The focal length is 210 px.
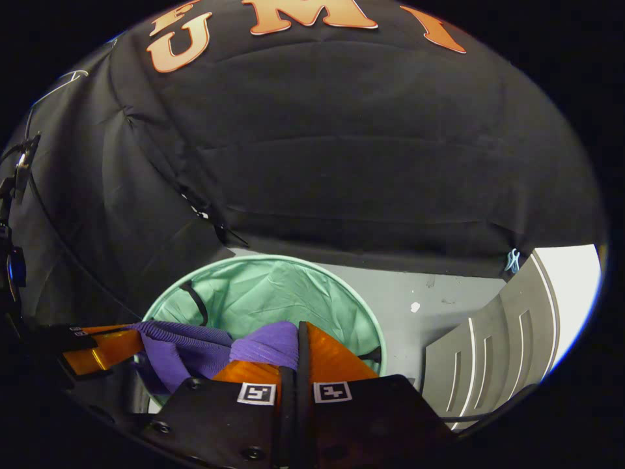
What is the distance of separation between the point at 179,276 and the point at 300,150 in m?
0.780

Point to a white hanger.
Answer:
(62, 81)

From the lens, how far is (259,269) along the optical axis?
39.4cm

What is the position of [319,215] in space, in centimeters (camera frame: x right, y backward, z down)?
(2.7, -79.4, -8.3)

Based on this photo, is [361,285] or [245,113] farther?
[361,285]

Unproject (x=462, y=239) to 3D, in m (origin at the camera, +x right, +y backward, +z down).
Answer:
(0.659, -0.737, 0.018)

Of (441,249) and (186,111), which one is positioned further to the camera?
(441,249)

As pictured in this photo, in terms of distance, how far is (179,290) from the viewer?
308 millimetres

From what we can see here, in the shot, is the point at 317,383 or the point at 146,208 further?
the point at 146,208

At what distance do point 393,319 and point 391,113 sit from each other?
32.85 inches

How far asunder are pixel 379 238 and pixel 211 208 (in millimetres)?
749

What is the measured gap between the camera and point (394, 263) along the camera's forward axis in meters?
0.915

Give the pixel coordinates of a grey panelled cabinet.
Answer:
(485, 352)

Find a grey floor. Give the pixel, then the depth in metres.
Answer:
(426,293), 0.817 metres

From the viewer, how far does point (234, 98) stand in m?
0.476

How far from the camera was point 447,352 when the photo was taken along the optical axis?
391 millimetres

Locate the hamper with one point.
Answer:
(263, 290)

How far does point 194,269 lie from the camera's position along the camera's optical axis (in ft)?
2.756

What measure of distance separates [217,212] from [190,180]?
0.210m

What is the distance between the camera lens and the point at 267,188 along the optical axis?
2.418 feet

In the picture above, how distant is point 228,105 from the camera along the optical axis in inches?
19.60
